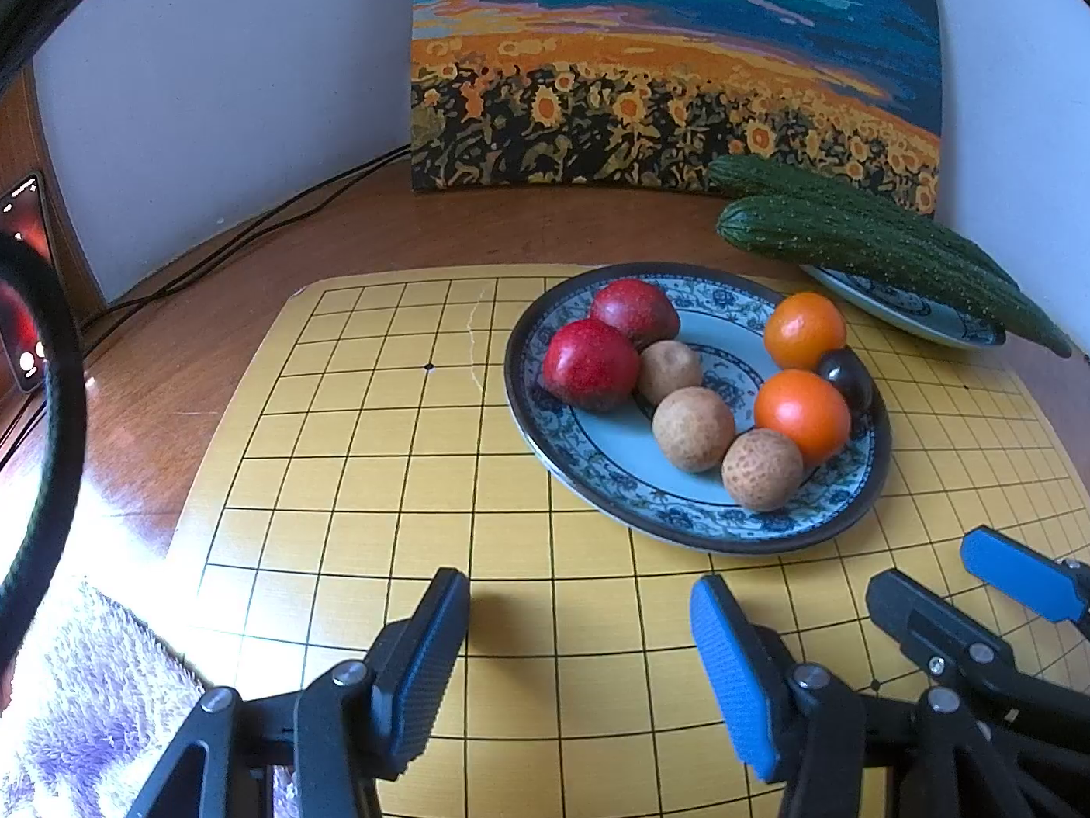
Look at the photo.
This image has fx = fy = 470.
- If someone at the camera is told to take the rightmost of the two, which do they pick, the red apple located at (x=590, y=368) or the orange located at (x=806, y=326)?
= the orange
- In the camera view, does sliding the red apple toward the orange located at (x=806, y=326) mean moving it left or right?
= right
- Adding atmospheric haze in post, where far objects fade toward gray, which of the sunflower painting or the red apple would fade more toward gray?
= the sunflower painting
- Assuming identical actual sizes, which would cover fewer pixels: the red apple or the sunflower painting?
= the sunflower painting
